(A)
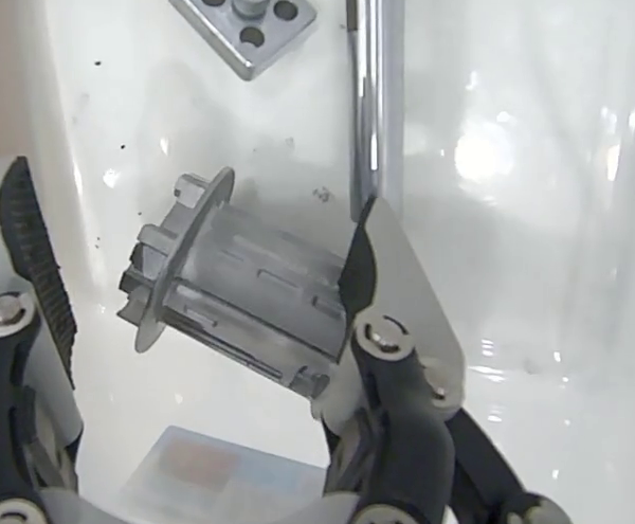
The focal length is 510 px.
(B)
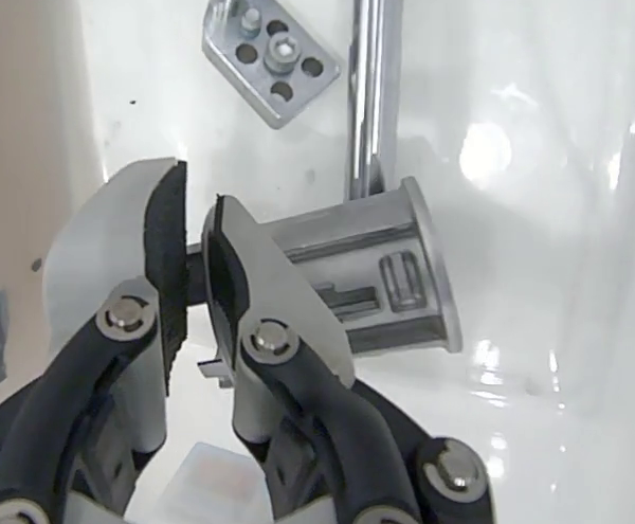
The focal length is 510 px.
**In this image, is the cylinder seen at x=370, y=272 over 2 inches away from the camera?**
yes

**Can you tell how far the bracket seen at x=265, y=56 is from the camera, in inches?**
The depth of the bracket seen at x=265, y=56 is 5.8 inches.

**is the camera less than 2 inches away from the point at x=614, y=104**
no

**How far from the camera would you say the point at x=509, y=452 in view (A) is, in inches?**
The distance from the camera to the point at x=509, y=452 in view (A) is 6.8 inches.

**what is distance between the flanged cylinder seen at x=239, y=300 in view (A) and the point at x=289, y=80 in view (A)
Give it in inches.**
The flanged cylinder seen at x=239, y=300 in view (A) and the point at x=289, y=80 in view (A) sit about 2.5 inches from each other.

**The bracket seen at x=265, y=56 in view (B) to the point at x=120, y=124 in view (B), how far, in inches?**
The bracket seen at x=265, y=56 in view (B) and the point at x=120, y=124 in view (B) are 2.4 inches apart.

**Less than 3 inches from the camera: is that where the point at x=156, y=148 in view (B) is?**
no

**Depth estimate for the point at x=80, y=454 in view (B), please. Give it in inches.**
Seen from the camera, the point at x=80, y=454 in view (B) lies at a depth of 2.8 inches.

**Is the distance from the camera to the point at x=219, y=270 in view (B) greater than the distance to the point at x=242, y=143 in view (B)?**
no

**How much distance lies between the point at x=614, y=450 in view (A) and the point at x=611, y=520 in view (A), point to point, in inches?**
A string stretched from the point at x=614, y=450 in view (A) to the point at x=611, y=520 in view (A) would measure 1.0 inches.

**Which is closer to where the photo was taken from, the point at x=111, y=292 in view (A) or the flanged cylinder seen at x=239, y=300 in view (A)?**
Of the point at x=111, y=292 in view (A) and the flanged cylinder seen at x=239, y=300 in view (A), the one in front from the camera's view is the flanged cylinder seen at x=239, y=300 in view (A).

